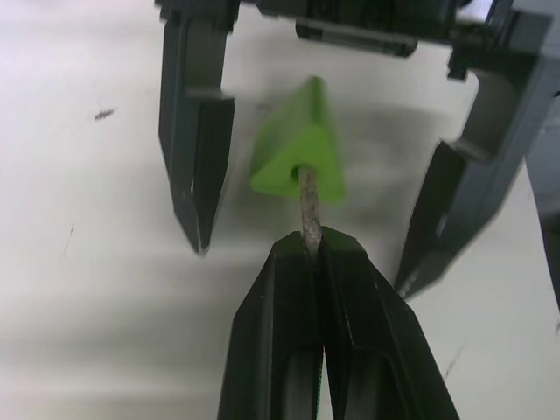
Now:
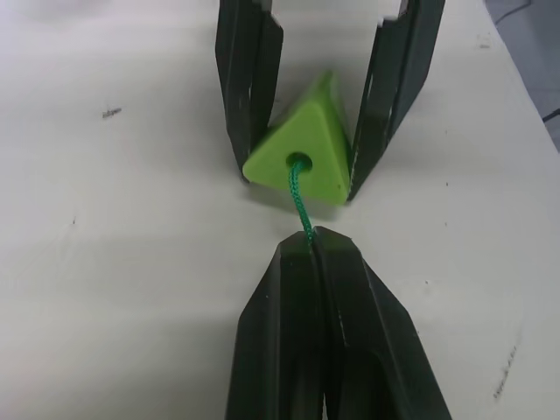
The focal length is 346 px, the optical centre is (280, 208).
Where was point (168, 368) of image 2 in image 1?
[158, 362]
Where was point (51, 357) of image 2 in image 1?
[60, 347]
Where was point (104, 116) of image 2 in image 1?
[97, 118]
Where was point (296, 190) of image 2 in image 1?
moved
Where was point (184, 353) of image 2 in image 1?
[171, 350]
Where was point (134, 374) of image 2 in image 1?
[130, 365]
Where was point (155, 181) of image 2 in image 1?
[146, 189]
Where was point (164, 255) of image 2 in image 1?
[155, 262]
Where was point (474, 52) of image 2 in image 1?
hidden
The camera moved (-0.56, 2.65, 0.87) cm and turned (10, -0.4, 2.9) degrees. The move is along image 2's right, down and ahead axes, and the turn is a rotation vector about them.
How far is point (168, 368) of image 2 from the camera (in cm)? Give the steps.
Same point in image 1: (158, 362)
Lens distortion: small
With the camera's turn undone = (158, 362) rotated by (-10, 0.4, -2.9) degrees = (159, 448)
Disparity in y = 448 - 368 = 80 px
Pixels from centre = 448 - 208 = 240 px
Depth = (focal length · move down - pixels from centre · move ahead) / disparity = (346 · 2.65 - 240 · 0.87) / 80 = (916.9 - 208.8) / 80 = 708.1 / 80 = 8.9 cm
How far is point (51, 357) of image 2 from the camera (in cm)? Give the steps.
Same point in image 1: (60, 347)
Lens distortion: small
With the camera's turn undone = (60, 347) rotated by (-10, 0.4, -2.9) degrees = (52, 435)
Disparity in y = 435 - 357 = 78 px
Pixels from centre = 435 - 208 = 227 px
Depth = (focal length · move down - pixels from centre · move ahead) / disparity = (346 · 2.65 - 227 · 0.87) / 78 = (916.9 - 197.49) / 78 = 719.41 / 78 = 9.2 cm
